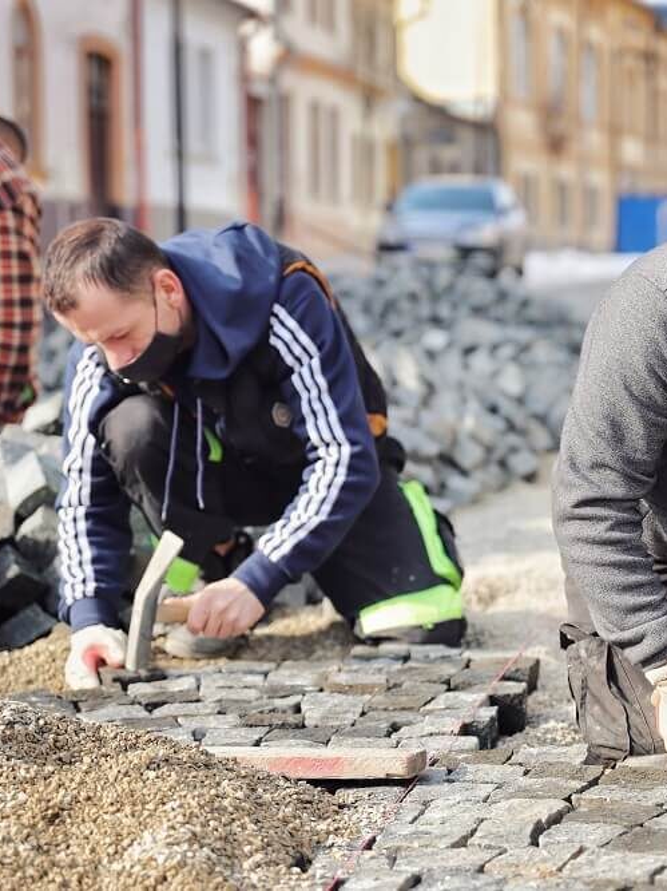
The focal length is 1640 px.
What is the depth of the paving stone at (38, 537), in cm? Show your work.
Endpoints: (42, 505), (42, 569)
Real size ≈ 18.3 cm
Size in pixels = 569 - 505 = 64 px
Distance = focal length · real size / size in pixels = 1640 · 18.3 / 64 = 468.9 cm
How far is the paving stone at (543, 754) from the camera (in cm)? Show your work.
Endpoints: (511, 758), (587, 754)
Real size ≈ 15.8 cm
Size in pixels = √((587 - 511)² + (758 - 754)²) = 76 px
Distance = focal length · real size / size in pixels = 1640 · 15.8 / 76 = 340.9 cm
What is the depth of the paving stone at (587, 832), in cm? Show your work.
Endpoints: (544, 832), (621, 834)
Real size ≈ 13.0 cm
Size in pixels = √((621 - 544)² + (834 - 832)²) = 77 px
Distance = focal length · real size / size in pixels = 1640 · 13.0 / 77 = 276.9 cm
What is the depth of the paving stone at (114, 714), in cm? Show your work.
Endpoints: (77, 715), (150, 715)
Real size ≈ 16.1 cm
Size in pixels = 150 - 77 = 73 px
Distance = focal length · real size / size in pixels = 1640 · 16.1 / 73 = 361.7 cm
